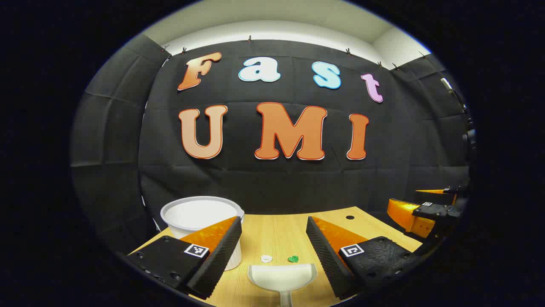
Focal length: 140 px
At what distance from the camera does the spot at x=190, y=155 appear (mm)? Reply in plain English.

Measured from the camera, the spot at x=190, y=155 is 614 mm away.

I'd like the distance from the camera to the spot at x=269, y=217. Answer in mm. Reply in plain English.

The spot at x=269, y=217 is at a depth of 654 mm.

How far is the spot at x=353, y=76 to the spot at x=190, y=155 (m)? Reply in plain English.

The distance of the spot at x=353, y=76 from the spot at x=190, y=155 is about 1.078 m.

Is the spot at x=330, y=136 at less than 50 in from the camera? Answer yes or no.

yes

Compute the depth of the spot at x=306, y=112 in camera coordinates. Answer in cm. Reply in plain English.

The z-distance from the camera to the spot at x=306, y=112 is 60.5 cm.

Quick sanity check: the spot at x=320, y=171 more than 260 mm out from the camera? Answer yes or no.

yes

